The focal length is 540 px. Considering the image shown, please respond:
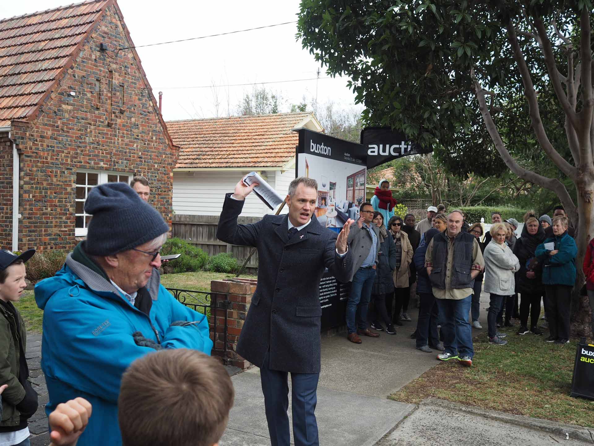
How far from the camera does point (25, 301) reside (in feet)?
33.6

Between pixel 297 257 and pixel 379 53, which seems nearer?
pixel 297 257

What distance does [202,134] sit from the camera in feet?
73.2

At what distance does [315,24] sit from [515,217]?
22.2 meters

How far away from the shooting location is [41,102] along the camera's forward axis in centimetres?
1191

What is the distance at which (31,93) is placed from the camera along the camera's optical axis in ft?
40.1

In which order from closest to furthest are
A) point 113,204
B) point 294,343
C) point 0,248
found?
1. point 113,204
2. point 294,343
3. point 0,248

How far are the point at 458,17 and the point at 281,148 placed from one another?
40.6 feet

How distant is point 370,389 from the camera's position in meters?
6.05

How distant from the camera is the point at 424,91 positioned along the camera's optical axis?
313 inches

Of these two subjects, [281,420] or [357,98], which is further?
[357,98]

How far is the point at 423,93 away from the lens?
7.95 meters

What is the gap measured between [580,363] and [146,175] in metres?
11.7

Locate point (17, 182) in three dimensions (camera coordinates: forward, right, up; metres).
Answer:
(11.49, -6.00, 0.86)

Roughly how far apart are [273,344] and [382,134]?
6364 millimetres

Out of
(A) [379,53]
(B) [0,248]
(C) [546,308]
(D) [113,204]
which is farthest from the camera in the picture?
(B) [0,248]

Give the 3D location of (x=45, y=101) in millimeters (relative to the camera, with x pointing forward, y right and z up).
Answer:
(12000, -5640, 2725)

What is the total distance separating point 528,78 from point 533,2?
2.35 metres

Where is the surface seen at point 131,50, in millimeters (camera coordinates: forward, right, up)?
(14148, -4380, 4552)

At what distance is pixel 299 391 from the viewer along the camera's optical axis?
3.78 meters

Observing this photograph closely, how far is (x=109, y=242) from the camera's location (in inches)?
69.9

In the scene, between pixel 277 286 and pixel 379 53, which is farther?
pixel 379 53

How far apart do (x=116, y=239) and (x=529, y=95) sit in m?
8.74
